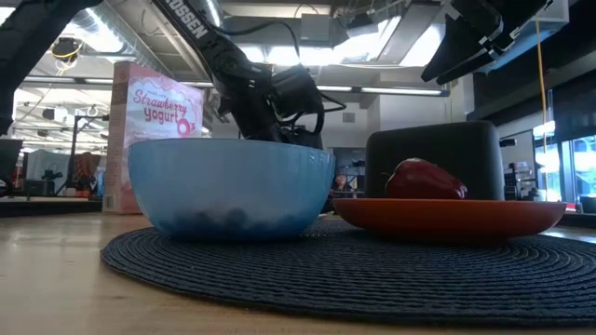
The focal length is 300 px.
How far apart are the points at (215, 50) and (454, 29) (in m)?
0.306
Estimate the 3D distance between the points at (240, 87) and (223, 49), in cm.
5.8
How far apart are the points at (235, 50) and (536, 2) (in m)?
0.366
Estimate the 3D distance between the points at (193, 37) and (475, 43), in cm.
36.1
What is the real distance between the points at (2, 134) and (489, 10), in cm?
60.6
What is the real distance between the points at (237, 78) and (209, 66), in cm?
4.2
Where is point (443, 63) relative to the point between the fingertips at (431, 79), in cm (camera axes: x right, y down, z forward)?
-1.0, -0.3, -5.7
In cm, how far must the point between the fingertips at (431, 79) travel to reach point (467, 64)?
5.9
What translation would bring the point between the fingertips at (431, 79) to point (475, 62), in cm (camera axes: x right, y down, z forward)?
6.3, -2.4, 0.3
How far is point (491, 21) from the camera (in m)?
0.298
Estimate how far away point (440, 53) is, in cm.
36.6
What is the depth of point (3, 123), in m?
0.405
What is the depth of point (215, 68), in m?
0.426
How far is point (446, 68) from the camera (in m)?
0.367
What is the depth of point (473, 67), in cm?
42.9
